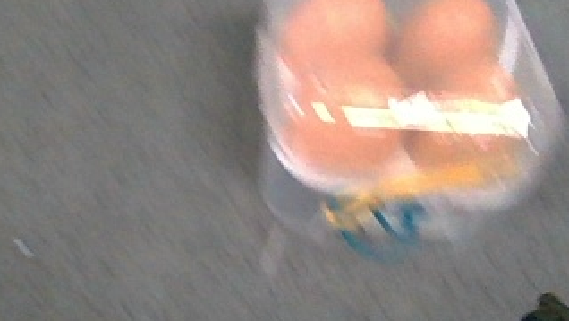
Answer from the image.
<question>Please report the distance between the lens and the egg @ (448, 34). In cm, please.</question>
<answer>Close to 27.1cm.</answer>
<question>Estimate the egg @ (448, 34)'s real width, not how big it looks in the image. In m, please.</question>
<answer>Something like 0.043m.</answer>
